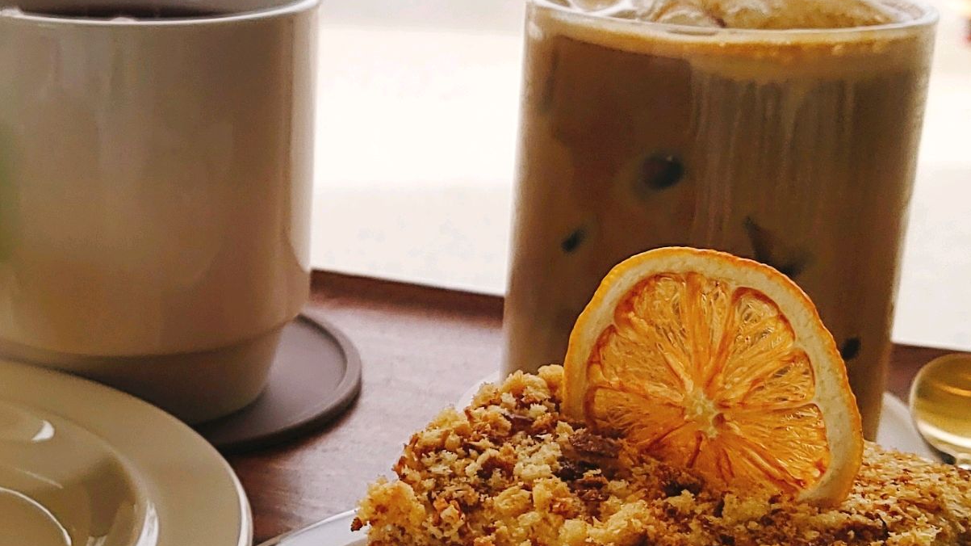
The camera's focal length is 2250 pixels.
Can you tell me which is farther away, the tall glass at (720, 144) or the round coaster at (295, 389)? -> the round coaster
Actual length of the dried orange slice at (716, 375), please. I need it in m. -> 0.051 metres
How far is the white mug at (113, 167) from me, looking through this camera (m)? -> 0.464 metres
